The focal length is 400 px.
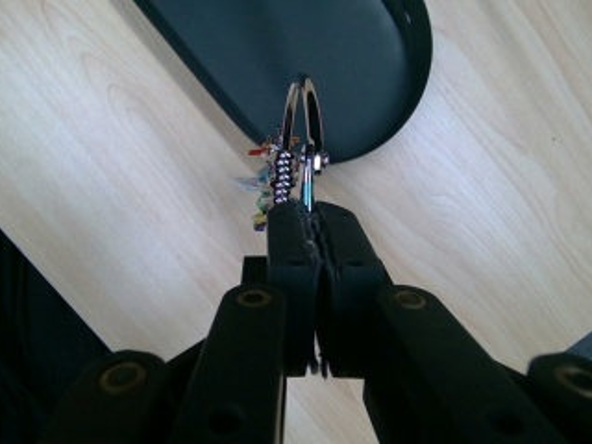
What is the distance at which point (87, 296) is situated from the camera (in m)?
0.314

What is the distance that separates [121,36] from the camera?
0.950 ft

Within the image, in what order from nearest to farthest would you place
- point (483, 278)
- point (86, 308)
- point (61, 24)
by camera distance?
point (61, 24) → point (86, 308) → point (483, 278)

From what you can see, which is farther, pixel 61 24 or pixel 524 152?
pixel 524 152

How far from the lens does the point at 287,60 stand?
302mm

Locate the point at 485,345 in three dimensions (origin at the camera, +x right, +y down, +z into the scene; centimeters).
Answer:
(16.2, 10.5, 35.1)

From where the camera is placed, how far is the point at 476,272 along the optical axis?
34.0 cm

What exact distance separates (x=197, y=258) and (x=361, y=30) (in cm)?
21.5

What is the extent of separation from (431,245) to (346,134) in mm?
114

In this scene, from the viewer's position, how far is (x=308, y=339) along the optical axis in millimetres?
83

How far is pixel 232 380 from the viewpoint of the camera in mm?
55

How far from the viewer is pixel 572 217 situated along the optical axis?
341 mm

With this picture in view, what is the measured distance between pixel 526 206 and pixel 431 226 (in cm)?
7.9

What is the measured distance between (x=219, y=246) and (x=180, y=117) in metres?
0.104

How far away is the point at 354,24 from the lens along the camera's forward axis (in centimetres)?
30.2

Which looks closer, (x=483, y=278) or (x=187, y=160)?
(x=187, y=160)

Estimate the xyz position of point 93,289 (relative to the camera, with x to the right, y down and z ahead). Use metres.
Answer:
(-0.163, 0.054, 0.314)

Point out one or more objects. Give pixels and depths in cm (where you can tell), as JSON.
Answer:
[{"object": "metal key ring", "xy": [302, 115]}, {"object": "oval tray", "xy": [383, 84], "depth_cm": 30.9}]
